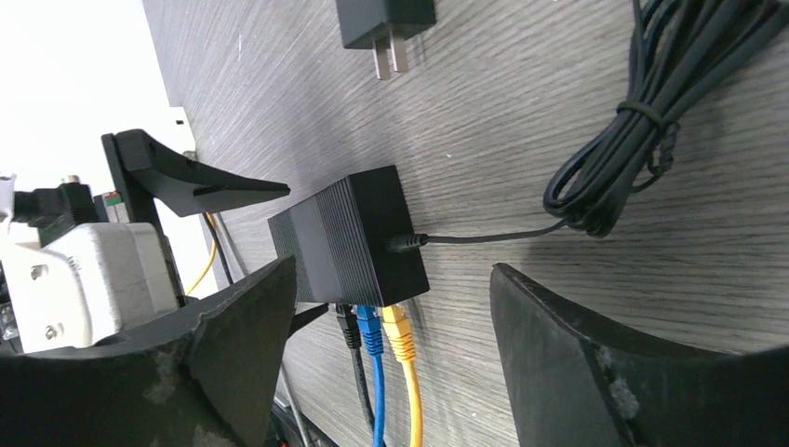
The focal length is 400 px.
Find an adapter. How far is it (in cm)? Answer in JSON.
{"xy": [332, 230], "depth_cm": 21.7}
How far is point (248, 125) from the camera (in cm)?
37.3
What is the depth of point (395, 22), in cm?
14.9
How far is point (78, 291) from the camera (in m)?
0.123
